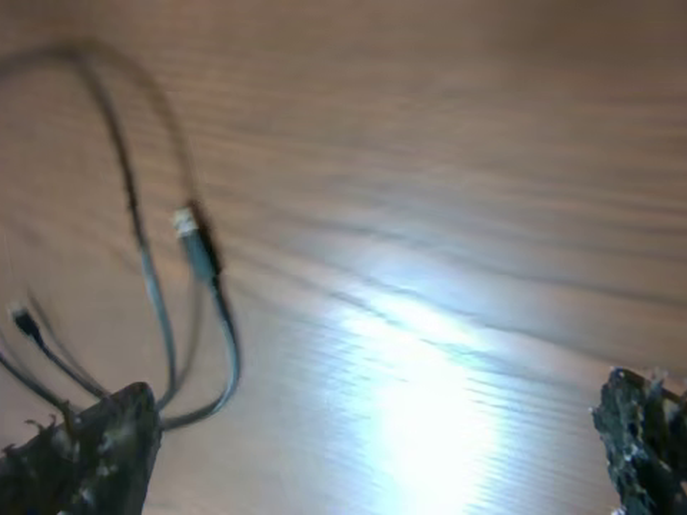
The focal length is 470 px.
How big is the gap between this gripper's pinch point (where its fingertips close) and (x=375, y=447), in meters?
0.171

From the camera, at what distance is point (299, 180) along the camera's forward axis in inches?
8.76

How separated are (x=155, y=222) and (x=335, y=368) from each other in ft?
0.429

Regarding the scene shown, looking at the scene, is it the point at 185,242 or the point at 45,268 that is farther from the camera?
the point at 45,268

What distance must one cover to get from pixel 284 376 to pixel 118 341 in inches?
4.93

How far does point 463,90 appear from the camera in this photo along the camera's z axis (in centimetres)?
18.1

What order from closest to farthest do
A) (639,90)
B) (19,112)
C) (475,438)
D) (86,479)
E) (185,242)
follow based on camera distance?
(86,479), (639,90), (475,438), (185,242), (19,112)

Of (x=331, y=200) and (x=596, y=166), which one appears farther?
(x=331, y=200)

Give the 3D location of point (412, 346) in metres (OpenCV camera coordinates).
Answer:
(0.034, 0.043, 0.224)

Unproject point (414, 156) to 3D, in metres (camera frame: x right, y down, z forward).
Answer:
(0.030, -0.043, 0.197)

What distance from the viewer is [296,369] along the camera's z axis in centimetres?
25.7

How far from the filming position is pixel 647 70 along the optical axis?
155 millimetres

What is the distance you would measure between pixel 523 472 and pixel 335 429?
99 millimetres

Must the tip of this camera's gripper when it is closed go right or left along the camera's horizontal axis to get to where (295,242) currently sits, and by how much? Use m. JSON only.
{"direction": "left", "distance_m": 0.028}

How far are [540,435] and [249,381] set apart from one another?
0.522 ft

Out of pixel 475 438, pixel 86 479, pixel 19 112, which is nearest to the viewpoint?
pixel 86 479

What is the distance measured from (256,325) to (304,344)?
30 mm

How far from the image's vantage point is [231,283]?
258 mm

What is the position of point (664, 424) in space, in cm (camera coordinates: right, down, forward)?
(5.3, 2.7, 7.3)

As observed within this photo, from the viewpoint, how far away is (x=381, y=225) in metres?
0.212

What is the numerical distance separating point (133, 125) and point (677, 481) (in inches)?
10.59

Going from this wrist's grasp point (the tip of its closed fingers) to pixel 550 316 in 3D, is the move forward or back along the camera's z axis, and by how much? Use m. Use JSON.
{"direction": "forward", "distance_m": 0.098}

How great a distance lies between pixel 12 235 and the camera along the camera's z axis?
324 mm

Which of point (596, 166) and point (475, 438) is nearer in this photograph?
point (596, 166)

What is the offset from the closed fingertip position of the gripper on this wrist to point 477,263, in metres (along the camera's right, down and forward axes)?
(0.054, -0.032, 0.104)

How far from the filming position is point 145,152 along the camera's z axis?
0.256 m

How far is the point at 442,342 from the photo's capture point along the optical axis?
21.6cm
